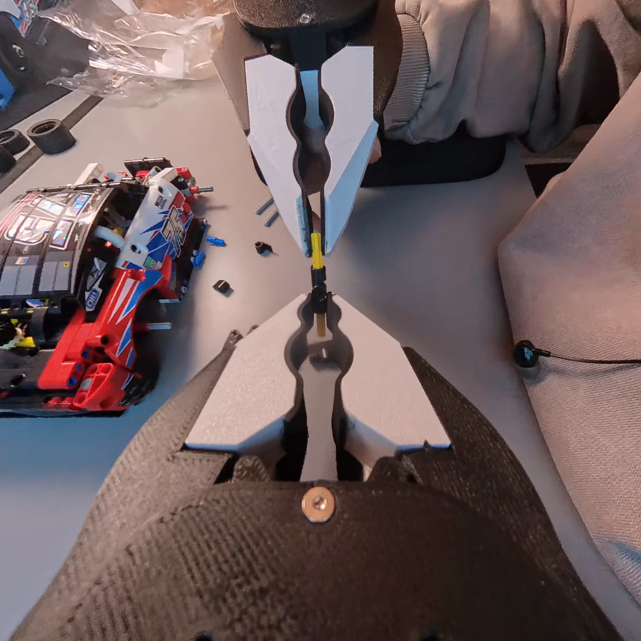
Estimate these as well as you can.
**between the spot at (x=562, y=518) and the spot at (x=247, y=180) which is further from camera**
The spot at (x=247, y=180).

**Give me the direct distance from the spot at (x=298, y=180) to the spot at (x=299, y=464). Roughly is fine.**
They're about 15 centimetres apart.

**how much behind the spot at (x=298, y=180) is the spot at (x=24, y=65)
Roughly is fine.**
27 centimetres.

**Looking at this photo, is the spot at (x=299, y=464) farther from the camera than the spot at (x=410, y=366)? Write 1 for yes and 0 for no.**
1

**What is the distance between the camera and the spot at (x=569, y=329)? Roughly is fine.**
Approximately 15 centimetres.

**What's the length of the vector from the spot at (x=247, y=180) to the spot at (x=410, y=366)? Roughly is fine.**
It comes to 29 centimetres.

